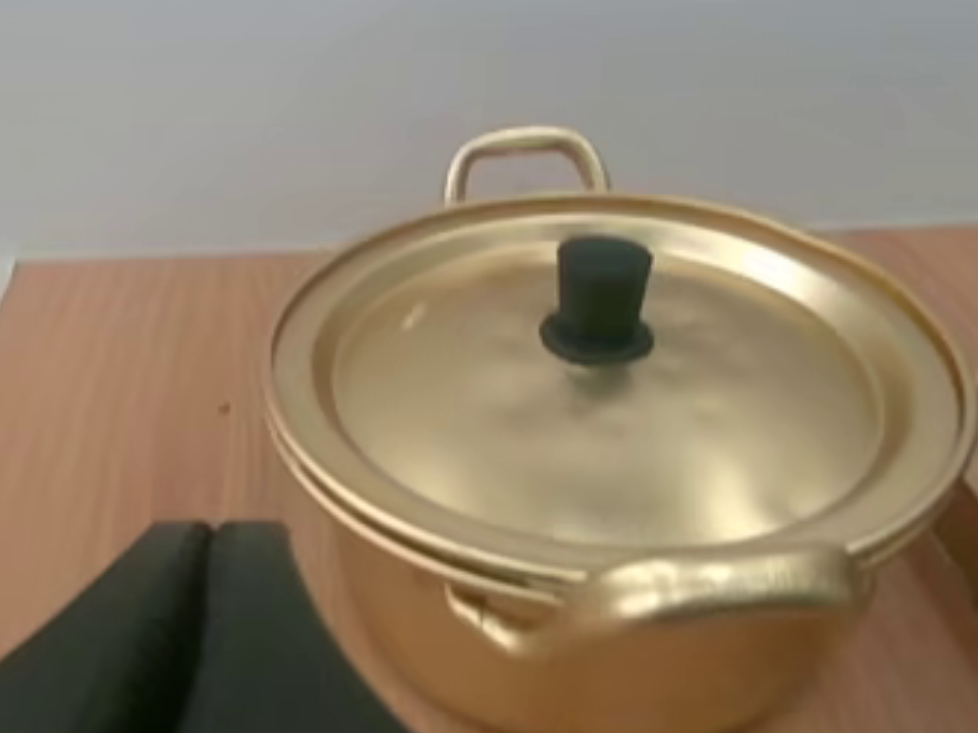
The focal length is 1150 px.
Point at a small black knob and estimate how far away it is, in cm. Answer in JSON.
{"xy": [599, 298], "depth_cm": 27.4}
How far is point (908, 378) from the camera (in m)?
0.27
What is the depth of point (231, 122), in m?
0.47
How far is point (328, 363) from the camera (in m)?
0.29
